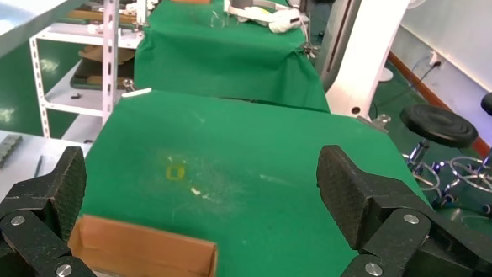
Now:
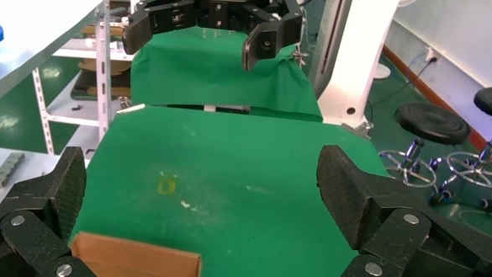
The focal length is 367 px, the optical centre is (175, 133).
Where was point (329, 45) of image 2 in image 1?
[336, 44]
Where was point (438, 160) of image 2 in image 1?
[441, 164]
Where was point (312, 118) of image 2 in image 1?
[322, 112]
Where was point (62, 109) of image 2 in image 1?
[61, 96]
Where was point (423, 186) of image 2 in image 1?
[426, 189]
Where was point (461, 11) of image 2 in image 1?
[467, 15]
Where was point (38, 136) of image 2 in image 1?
[36, 121]
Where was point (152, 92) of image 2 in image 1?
[158, 78]
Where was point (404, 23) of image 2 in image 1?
[409, 27]
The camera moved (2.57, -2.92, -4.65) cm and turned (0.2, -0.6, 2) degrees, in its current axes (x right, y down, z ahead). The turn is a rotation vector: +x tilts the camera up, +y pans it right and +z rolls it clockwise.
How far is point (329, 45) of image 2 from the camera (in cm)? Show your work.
Match in image 1: (336, 44)
Lens distortion: small
Corrected for the turn = (336, 44) rotated by (-0.2, 0.6, -2) degrees = (337, 39)
Shift in x = 337 − 329 = 8 px, too small to triangulate
Depth by eye ≈ 190.9 cm
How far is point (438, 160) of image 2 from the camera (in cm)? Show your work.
Match in image 1: (441, 164)
Lens distortion: small
Corrected for the turn = (441, 164) rotated by (-0.2, 0.6, -2) degrees = (448, 156)
Shift in x = 448 − 438 = 10 px
Pixels from centre = 448 − 175 = 273 px
Depth = (focal length × move right − pixels from centre × move ahead) / shift = (367 × 2.57 − 273 × (-4.65)) / 10 = (943.19 − (-1269.45)) / 10 = 2212.64 / 10 = 221.3 cm
